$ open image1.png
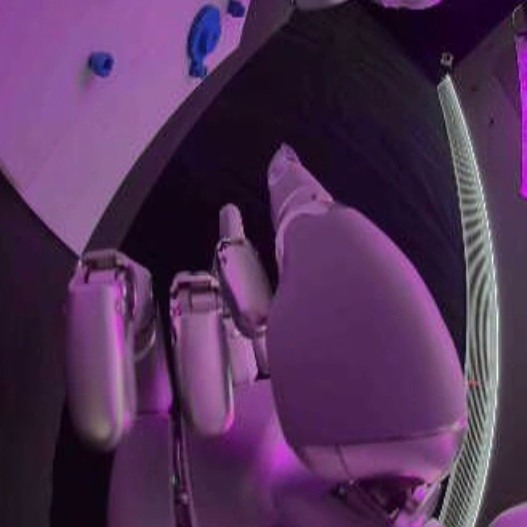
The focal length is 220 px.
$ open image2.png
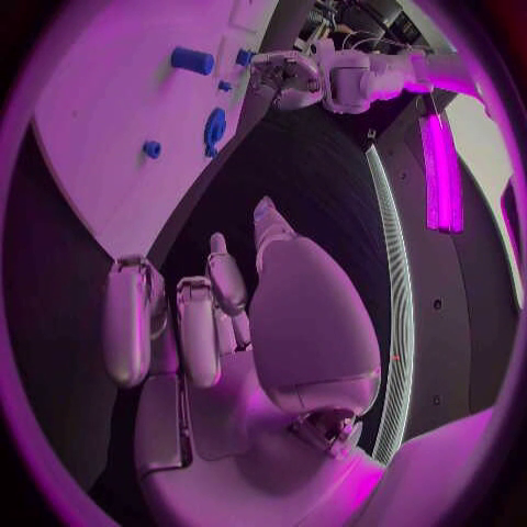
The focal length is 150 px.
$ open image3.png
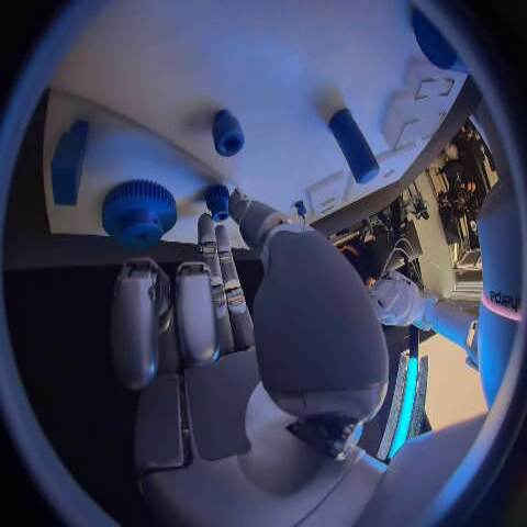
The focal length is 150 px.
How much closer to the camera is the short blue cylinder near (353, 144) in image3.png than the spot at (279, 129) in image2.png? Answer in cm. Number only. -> 96.9
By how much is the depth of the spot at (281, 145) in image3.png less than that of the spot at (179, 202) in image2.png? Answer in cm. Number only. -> 18.1
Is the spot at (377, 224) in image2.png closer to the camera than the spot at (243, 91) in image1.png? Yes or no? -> No
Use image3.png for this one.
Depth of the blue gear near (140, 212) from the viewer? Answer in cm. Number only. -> 8.3
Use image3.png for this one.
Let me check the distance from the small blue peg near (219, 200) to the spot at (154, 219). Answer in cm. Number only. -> 5.3
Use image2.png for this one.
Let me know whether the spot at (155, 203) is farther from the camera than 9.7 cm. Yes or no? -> Yes
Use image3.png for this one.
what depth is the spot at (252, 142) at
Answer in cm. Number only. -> 8.6
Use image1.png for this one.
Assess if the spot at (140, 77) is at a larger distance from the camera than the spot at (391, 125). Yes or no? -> No
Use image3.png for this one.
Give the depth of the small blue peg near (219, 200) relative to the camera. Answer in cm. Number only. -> 11.7
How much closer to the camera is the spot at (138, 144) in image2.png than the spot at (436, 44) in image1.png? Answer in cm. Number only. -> 122.1
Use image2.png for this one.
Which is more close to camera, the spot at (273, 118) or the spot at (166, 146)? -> spot at (166, 146)
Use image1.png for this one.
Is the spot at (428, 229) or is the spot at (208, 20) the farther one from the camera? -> spot at (428, 229)
